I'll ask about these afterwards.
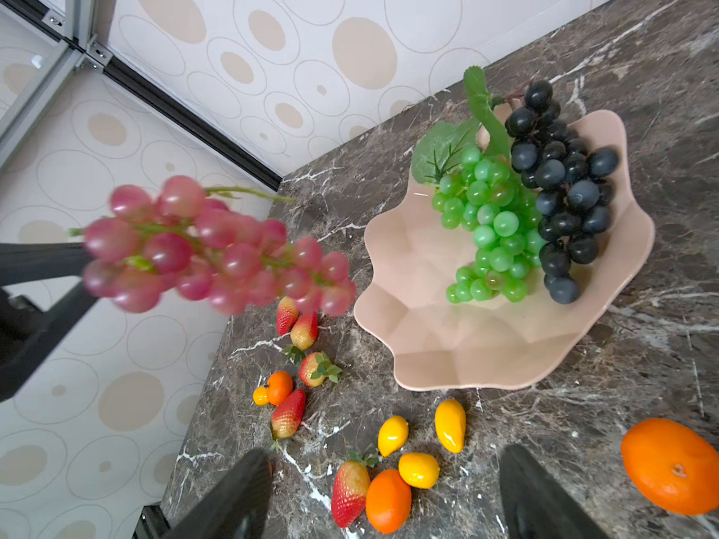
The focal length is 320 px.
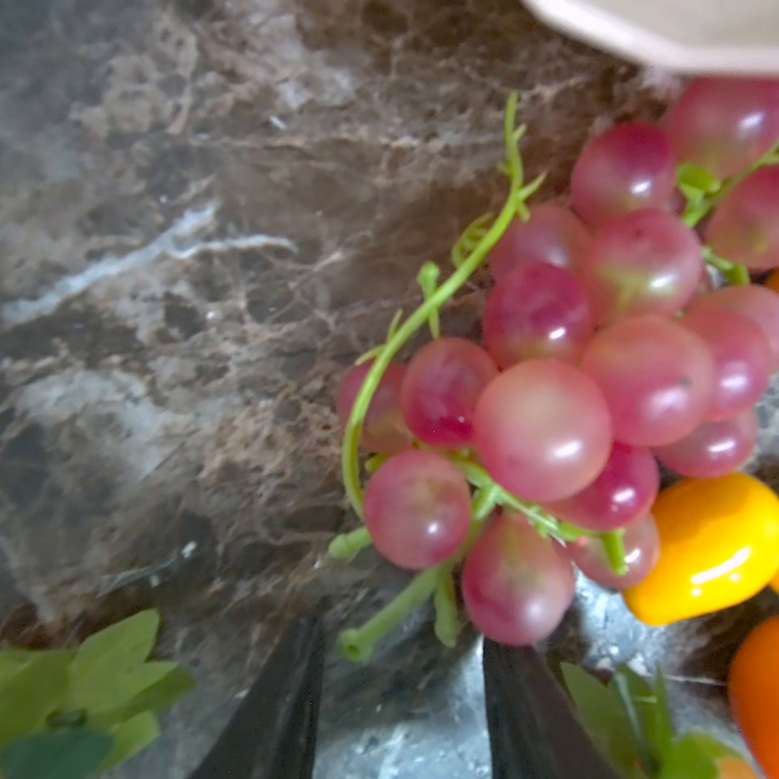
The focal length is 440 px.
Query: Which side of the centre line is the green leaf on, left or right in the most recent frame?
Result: left
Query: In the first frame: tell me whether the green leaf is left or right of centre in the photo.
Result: right
